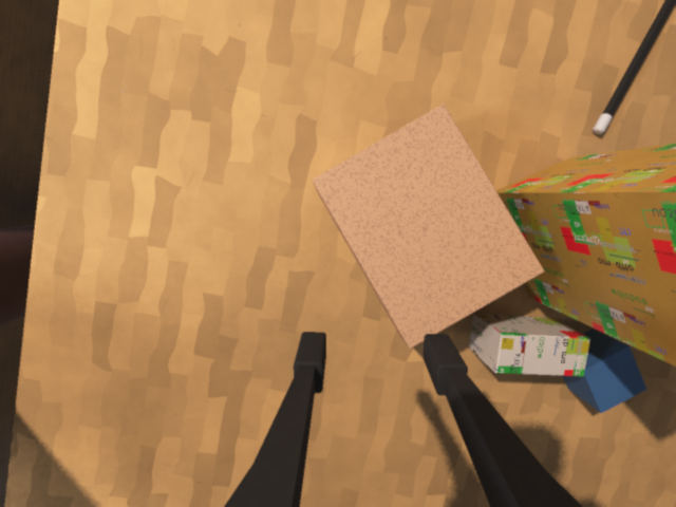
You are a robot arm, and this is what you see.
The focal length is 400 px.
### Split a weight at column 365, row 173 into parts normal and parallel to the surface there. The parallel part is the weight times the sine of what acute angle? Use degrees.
12

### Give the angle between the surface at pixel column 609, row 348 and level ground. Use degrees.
90

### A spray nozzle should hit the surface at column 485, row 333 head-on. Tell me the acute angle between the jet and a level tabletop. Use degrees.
0

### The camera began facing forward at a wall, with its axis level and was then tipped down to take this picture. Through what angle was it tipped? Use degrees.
80

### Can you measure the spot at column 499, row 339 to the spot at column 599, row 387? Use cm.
9.0

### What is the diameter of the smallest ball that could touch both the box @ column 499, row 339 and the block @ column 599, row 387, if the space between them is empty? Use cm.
0.5

